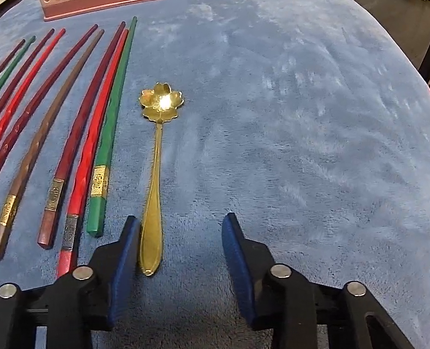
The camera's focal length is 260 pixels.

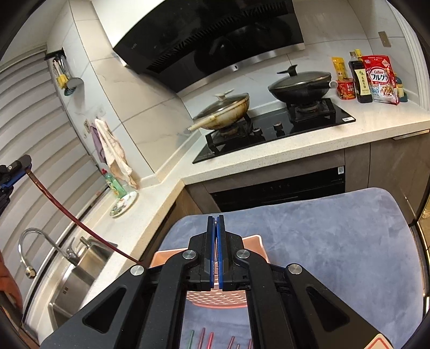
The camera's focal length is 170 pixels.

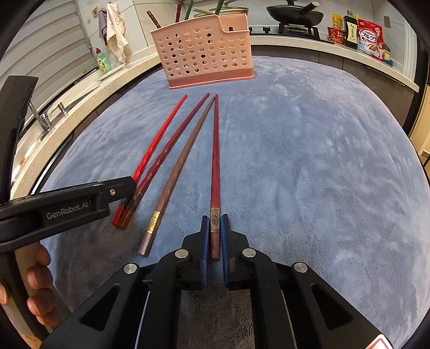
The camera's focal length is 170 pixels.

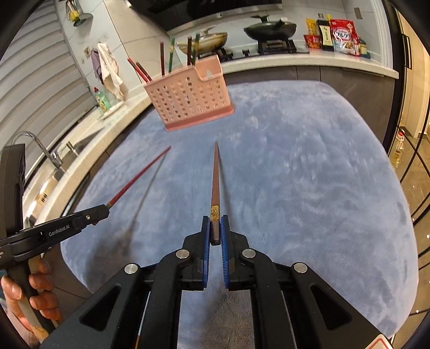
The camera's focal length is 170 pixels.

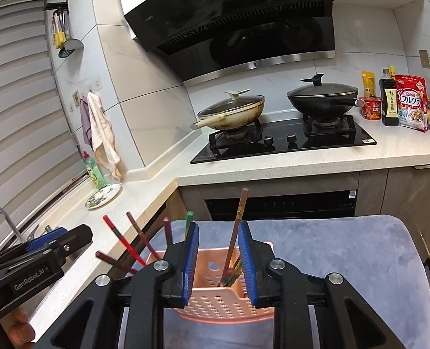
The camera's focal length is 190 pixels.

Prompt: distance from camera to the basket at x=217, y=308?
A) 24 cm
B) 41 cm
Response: A

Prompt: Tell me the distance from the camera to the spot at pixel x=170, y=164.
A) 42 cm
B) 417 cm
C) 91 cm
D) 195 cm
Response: C

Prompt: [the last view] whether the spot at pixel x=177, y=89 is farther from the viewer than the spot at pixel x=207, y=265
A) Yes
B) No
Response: A

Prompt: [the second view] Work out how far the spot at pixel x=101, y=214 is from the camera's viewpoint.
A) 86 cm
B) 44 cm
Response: A

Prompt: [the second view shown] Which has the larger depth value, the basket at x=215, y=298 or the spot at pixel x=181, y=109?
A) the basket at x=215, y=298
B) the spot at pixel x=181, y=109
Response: B

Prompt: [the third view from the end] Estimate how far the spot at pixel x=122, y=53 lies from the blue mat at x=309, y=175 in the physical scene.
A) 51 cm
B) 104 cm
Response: B

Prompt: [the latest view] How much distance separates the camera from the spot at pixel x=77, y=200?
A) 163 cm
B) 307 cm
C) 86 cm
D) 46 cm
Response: C

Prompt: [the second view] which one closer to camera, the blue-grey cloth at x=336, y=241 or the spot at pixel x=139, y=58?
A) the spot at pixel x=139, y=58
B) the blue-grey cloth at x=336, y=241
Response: B

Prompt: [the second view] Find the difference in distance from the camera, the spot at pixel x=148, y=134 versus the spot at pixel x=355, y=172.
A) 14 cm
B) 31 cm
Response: B

